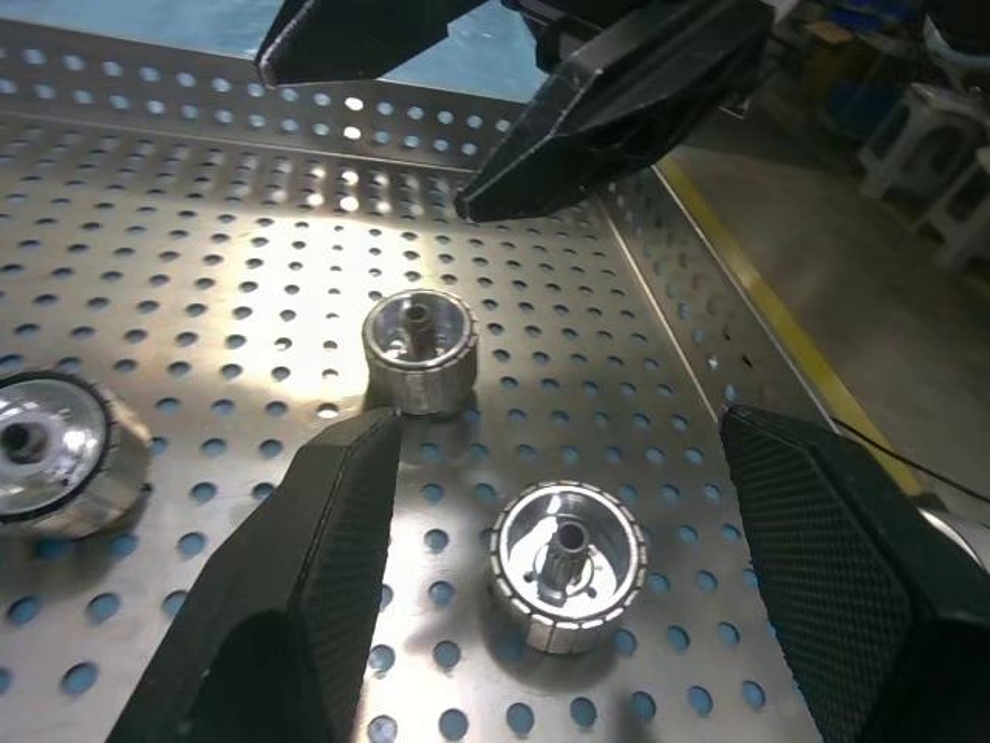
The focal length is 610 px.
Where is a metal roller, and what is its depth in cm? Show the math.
Position in the image: (73, 445)
Edge pixels: (75, 376), (75, 536)
Apparent size = 536 - 376 = 160 px
Actual size ≈ 3.6 cm
Depth = focal length * actual size / apparent size = 610 * 3.6 / 160 = 13.7 cm
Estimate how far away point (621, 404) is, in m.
0.211
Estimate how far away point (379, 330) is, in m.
0.184
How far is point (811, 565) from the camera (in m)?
0.075
